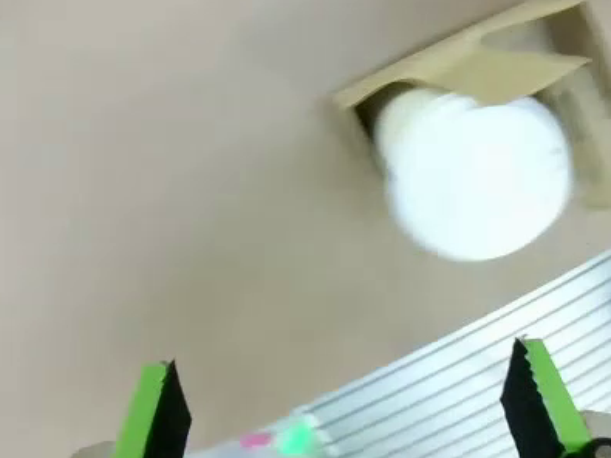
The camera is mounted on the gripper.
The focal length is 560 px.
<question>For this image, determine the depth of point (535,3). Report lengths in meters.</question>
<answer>~0.385 m</answer>
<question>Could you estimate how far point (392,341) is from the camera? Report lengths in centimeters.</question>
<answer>~48.4 cm</answer>
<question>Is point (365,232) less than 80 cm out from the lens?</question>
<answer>Yes</answer>
